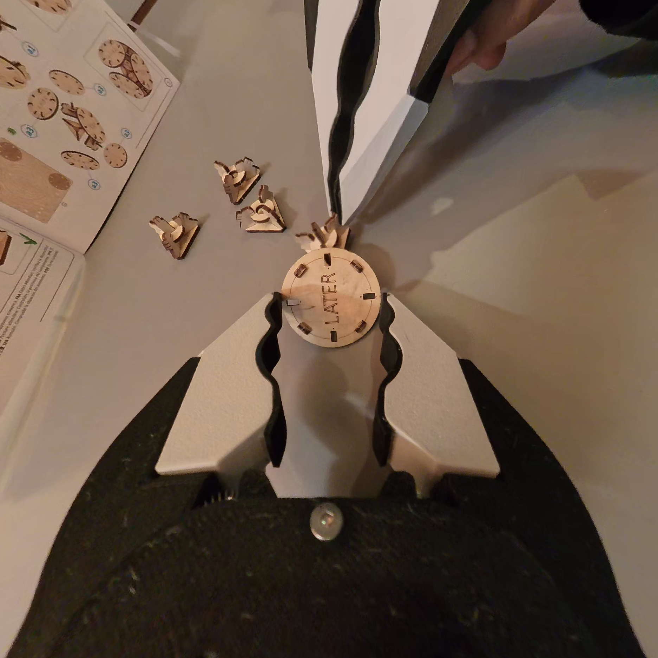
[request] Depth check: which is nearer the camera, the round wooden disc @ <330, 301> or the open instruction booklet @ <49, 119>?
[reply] the round wooden disc
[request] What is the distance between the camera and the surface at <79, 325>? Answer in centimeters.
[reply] 20.4 cm
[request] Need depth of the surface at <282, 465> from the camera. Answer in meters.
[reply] 0.147 m
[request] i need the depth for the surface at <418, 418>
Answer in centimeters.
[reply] 7.3 cm
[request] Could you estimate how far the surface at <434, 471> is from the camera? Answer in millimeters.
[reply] 63 mm
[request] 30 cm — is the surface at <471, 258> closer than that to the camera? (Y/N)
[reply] Y
